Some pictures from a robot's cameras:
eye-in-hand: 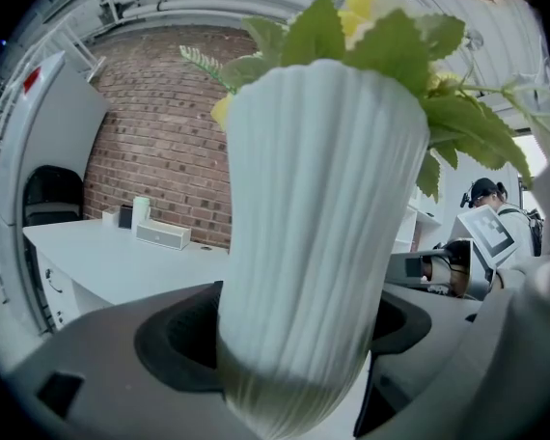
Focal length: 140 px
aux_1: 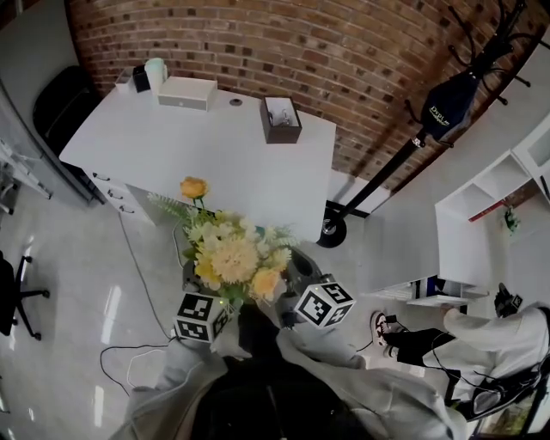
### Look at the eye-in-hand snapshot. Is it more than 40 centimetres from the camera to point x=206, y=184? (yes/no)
yes

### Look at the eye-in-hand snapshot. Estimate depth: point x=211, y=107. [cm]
81.4

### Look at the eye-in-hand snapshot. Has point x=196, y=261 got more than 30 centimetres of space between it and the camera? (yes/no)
yes

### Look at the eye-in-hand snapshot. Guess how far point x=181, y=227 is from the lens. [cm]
85.2

